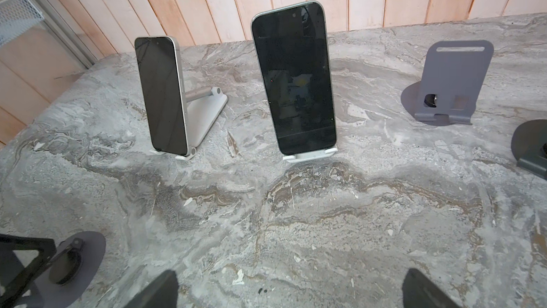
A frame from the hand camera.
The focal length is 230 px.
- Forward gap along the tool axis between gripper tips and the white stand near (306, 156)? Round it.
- The approach-axis offset between the TCP and the white stand near (306, 156) is 8 in.
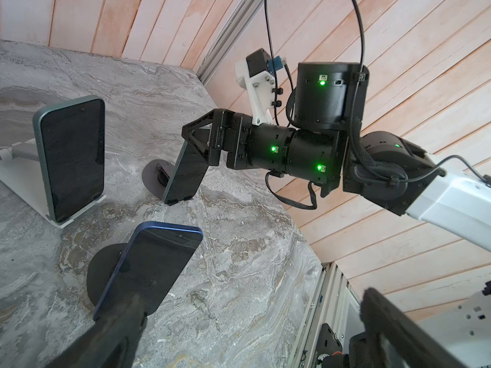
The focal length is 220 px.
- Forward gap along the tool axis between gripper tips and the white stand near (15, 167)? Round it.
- The approach-axis offset between the TCP and the white stand near (15, 167) is 8 in.
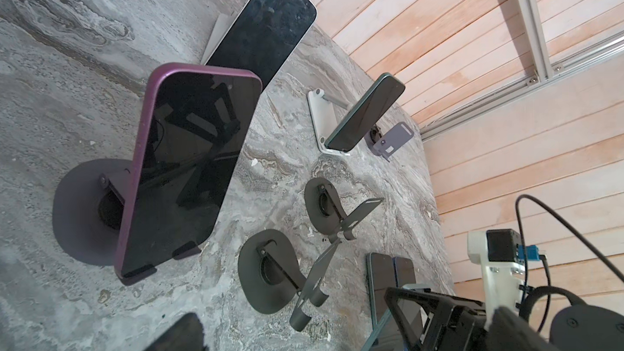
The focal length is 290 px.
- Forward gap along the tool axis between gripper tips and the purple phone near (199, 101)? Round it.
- The approach-axis offset between the TCP and the purple phone near (199, 101) is 4 in.
